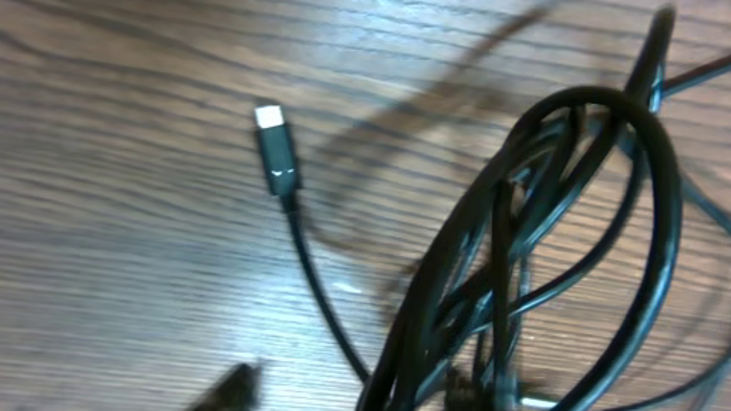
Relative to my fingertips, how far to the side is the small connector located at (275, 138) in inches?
left 1.0
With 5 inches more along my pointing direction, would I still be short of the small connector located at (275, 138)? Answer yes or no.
No
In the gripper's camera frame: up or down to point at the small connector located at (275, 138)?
up
